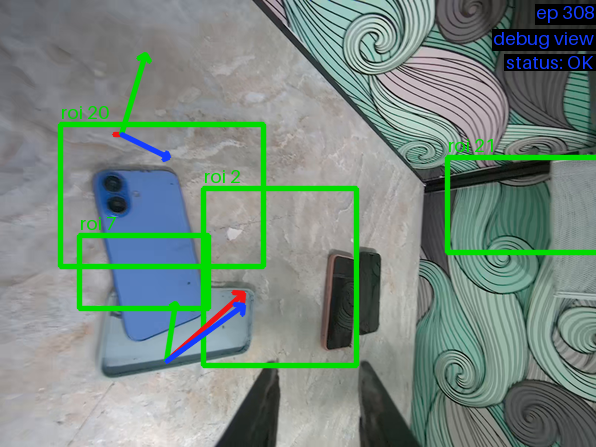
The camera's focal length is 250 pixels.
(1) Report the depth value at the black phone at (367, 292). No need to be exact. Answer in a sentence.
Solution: The range from the camera to the black phone at (367, 292) is 49 centimetres.
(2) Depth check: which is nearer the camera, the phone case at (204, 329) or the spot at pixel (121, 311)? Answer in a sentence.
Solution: Weighing the phone case at (204, 329) against the spot at pixel (121, 311) for camera distance, the nearer is the spot at pixel (121, 311).
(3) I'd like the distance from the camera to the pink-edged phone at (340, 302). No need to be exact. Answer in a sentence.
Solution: Along the camera's viewing axis, the pink-edged phone at (340, 302) is 43 centimetres out.
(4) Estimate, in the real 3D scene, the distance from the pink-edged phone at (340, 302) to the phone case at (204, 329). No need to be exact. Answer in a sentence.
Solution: The straight-line distance between the pink-edged phone at (340, 302) and the phone case at (204, 329) is 23 centimetres.
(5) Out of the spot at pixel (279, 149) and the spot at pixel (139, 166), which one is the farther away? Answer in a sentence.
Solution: As for the spot at pixel (279, 149) and the spot at pixel (139, 166), the farther away is the spot at pixel (279, 149).
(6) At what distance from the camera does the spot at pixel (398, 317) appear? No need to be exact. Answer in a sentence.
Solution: The spot at pixel (398, 317) is at a depth of 58 centimetres.
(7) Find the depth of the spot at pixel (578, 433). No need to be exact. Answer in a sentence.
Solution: Measured from the camera, the spot at pixel (578, 433) is 44 centimetres away.
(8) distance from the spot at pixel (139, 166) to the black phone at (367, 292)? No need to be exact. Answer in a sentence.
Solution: As the crow flies, the spot at pixel (139, 166) to the black phone at (367, 292) is 41 centimetres.
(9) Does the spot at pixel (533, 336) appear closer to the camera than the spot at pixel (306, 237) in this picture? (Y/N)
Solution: N
